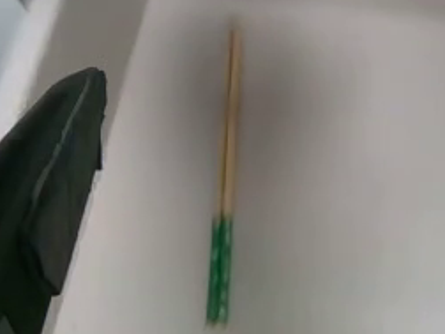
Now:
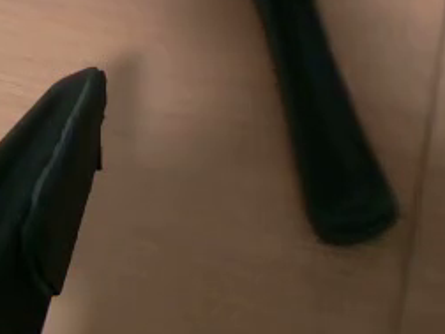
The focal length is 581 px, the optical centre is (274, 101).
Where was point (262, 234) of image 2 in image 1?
out of view
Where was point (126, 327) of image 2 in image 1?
out of view
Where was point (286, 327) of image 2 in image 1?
out of view
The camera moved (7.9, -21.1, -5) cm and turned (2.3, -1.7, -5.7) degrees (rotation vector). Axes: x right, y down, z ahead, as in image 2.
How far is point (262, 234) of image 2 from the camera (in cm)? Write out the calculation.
In image 1: out of view, so can't triangulate
Estimated depth: about 15.5 cm
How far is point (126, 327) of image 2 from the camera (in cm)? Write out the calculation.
In image 1: out of view, so can't triangulate
Estimated depth: about 14.7 cm
